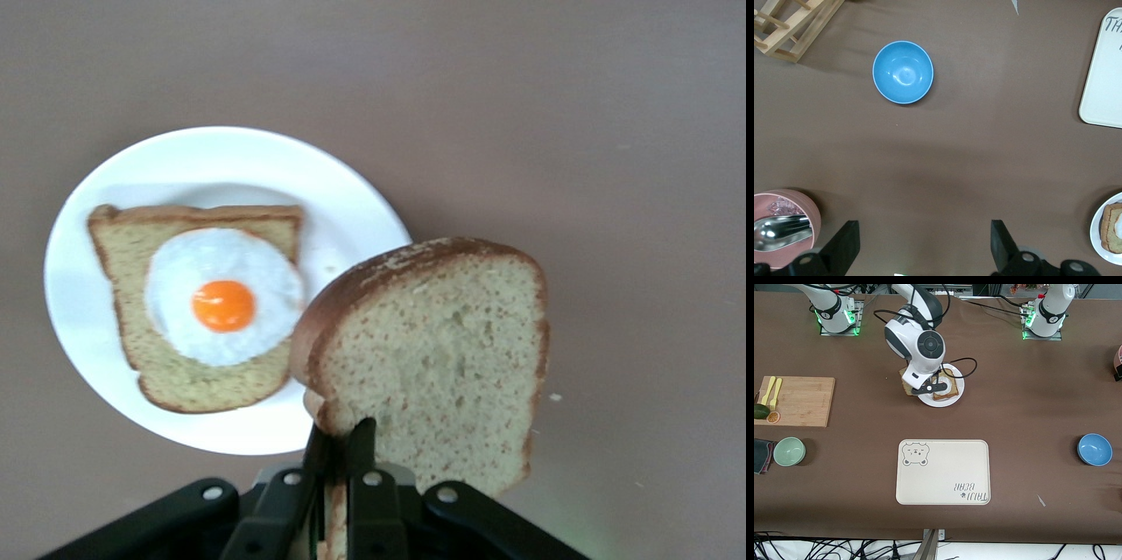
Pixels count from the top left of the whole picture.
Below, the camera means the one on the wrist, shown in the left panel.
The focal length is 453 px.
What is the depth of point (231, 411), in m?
0.287
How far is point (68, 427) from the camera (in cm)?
34.3
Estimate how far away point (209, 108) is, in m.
0.260
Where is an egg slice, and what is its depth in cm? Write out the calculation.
Location: (206, 304)
Edge pixels: (145, 296), (302, 296)
Apparent size = 302 − 145 = 157 px
Real size ≈ 8.9 cm
Distance = focal length × real size / apparent size = 453 × 8.9 / 157 = 25.7 cm
